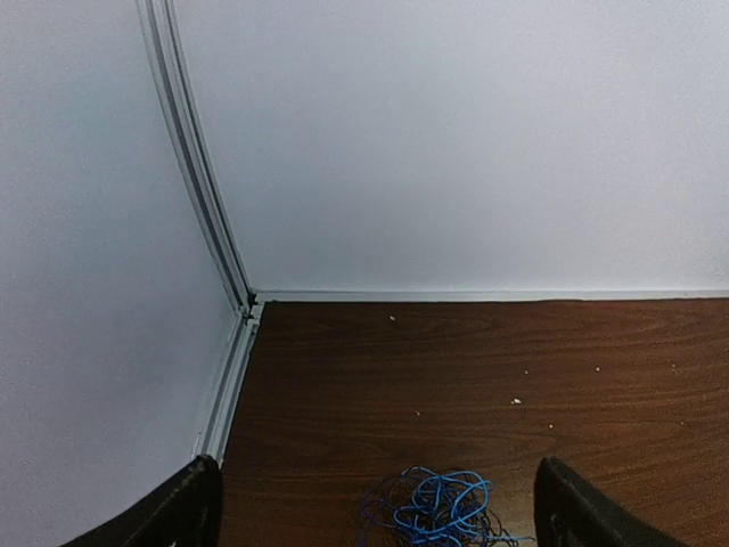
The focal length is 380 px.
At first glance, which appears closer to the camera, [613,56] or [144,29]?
[144,29]

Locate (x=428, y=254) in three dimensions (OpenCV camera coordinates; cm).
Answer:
(8.1, -4.3, 55.8)

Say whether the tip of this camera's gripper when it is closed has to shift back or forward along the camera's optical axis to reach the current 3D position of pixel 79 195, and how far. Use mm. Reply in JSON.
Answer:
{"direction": "forward", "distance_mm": 168}

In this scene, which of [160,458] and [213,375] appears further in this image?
[213,375]

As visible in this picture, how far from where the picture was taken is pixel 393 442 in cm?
42.0

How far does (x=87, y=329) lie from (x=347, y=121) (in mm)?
358

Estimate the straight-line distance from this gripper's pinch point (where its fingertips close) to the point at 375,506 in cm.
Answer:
33.0

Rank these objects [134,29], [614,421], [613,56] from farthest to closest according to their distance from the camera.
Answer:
[614,421]
[613,56]
[134,29]

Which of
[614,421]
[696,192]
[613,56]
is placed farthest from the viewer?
[696,192]

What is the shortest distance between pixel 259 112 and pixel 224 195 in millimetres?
137

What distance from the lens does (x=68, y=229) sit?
25.2 centimetres

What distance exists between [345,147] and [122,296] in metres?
0.308

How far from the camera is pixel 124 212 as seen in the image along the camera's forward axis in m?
0.332

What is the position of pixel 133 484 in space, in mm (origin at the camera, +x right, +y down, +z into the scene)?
(-250, 209, 308)

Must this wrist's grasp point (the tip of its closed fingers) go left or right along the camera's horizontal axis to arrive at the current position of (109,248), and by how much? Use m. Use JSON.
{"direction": "left", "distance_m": 0.257}

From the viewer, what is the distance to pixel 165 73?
1.165 ft

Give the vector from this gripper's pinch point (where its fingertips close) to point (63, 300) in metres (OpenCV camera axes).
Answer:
(-0.259, -0.040, 0.153)

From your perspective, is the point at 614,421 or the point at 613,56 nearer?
the point at 613,56

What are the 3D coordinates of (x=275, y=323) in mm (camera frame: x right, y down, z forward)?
(-149, 58, 563)

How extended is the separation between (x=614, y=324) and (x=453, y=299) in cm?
26.7

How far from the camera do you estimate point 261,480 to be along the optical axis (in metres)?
0.388

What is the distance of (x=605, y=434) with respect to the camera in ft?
1.306

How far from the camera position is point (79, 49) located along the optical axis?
0.740 feet

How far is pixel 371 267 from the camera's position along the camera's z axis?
580 millimetres

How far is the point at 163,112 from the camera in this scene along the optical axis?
1.250 ft

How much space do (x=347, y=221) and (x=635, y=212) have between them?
0.434 meters

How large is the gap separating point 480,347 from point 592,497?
0.461m
